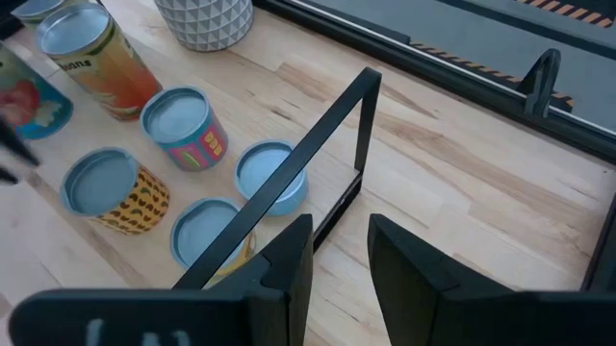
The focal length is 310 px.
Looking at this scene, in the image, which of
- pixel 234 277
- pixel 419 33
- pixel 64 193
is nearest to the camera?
pixel 234 277

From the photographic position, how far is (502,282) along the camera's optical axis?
0.296 metres

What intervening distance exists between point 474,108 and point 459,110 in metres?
0.019

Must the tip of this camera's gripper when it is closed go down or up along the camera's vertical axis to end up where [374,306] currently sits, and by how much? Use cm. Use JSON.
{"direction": "down", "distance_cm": 10.5}

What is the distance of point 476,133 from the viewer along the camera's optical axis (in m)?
0.370

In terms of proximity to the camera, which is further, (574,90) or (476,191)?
(574,90)

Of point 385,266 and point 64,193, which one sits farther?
point 64,193

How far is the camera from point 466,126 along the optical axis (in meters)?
0.375

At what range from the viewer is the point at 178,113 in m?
0.296

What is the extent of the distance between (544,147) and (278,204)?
0.310 meters

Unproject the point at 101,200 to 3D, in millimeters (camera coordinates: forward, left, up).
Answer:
(257, 174, -21)

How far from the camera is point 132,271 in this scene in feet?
1.085

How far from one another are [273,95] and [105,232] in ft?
0.821

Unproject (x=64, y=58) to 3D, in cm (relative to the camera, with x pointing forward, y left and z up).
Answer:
(27.7, 22.2, 10.5)

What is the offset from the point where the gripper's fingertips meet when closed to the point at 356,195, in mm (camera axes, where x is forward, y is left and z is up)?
(236, -38, -4)

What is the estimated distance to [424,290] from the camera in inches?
2.49

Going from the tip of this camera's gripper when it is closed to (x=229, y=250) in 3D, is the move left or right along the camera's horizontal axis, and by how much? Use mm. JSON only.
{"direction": "left", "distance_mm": 53}

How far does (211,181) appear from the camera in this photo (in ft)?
1.059

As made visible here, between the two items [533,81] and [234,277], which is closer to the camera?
[234,277]

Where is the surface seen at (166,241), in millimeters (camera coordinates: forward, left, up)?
(296, 138, -63)

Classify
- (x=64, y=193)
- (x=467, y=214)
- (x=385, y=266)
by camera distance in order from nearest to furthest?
(x=385, y=266)
(x=64, y=193)
(x=467, y=214)

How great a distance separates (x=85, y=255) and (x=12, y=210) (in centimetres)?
12.4

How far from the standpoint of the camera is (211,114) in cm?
29.7

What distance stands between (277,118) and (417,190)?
19.1 centimetres

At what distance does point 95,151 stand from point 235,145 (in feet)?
0.489

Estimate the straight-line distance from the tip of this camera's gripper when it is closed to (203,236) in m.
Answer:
0.195

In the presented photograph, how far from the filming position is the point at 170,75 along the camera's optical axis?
453 mm
